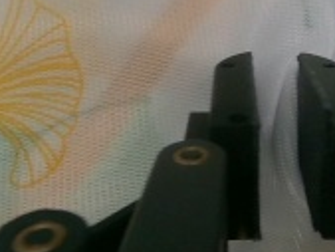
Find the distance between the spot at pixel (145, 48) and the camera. ~0.106 metres
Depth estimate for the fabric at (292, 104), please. ~0.096 metres
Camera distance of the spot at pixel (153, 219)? ~0.063 metres
